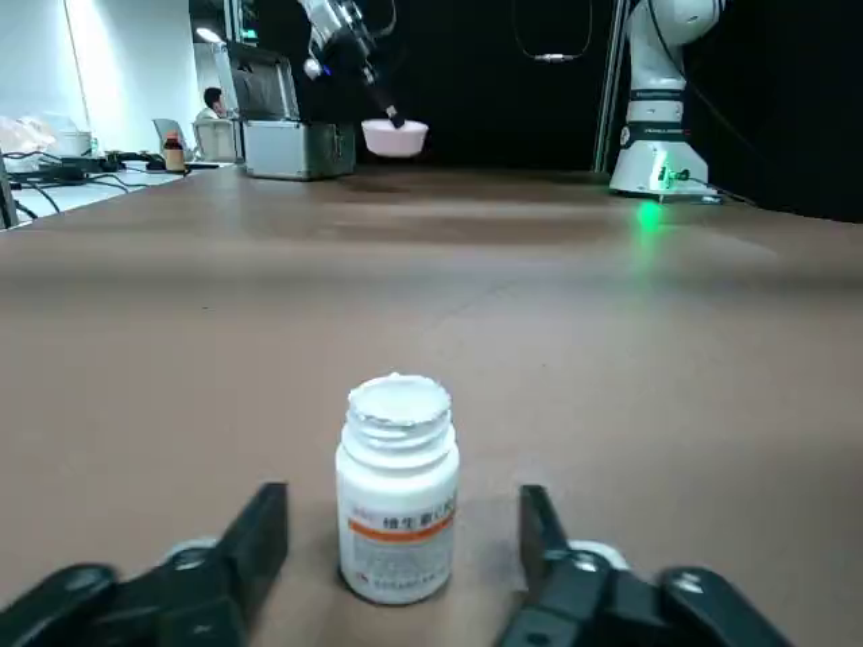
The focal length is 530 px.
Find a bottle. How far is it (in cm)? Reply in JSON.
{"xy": [397, 457], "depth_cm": 12.9}
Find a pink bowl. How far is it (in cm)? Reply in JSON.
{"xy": [387, 140], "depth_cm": 91.6}
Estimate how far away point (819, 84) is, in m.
0.881
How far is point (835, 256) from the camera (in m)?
0.597
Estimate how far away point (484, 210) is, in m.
0.813
